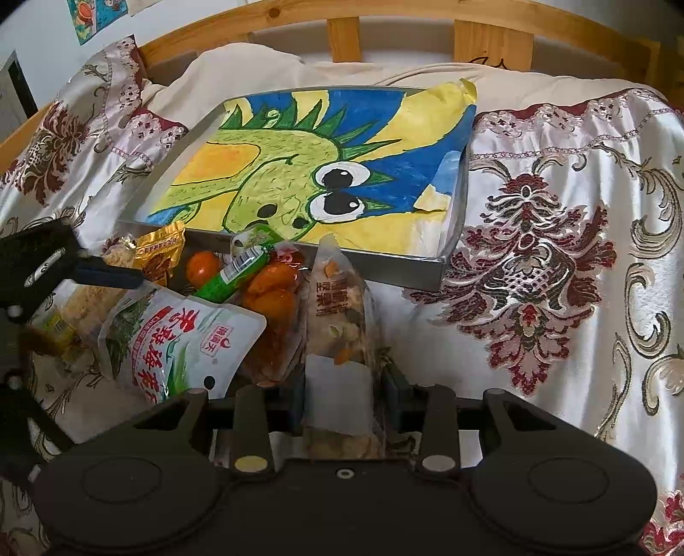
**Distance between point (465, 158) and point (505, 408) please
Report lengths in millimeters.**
220 mm

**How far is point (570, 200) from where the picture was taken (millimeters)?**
217 mm

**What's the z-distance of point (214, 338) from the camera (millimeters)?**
166 mm

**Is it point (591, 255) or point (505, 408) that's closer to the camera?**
point (505, 408)

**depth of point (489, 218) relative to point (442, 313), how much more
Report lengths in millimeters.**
47 mm

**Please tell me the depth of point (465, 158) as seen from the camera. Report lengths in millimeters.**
235 mm

